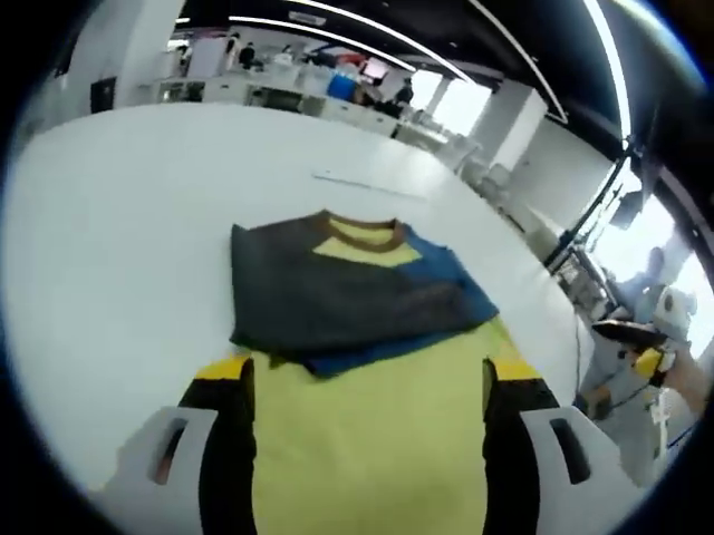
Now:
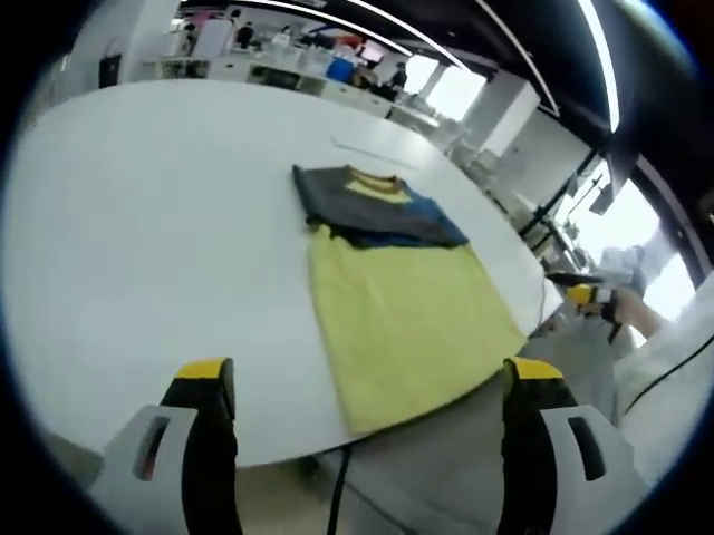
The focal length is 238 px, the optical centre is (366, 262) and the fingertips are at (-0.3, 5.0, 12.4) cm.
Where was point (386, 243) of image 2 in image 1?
[368, 359]
